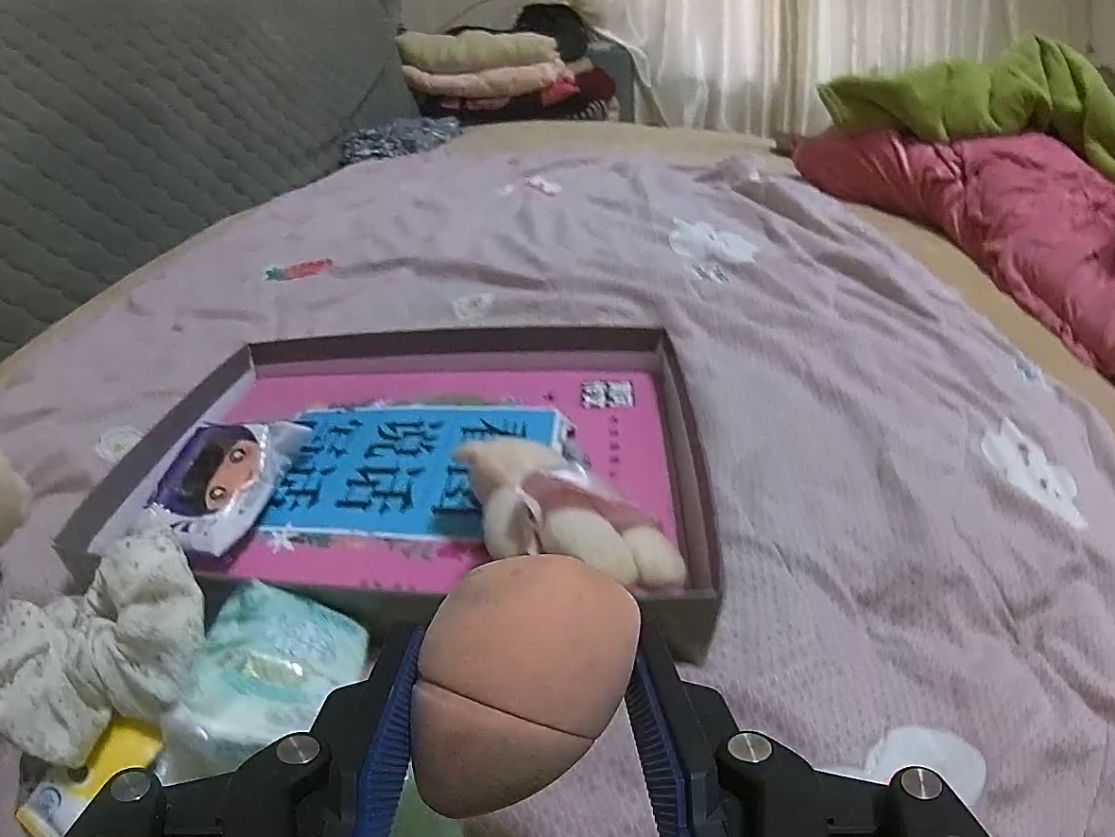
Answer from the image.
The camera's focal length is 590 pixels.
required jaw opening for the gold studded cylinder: no gold studded cylinder in this image
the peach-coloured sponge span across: 36 millimetres
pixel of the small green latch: small green latch not found
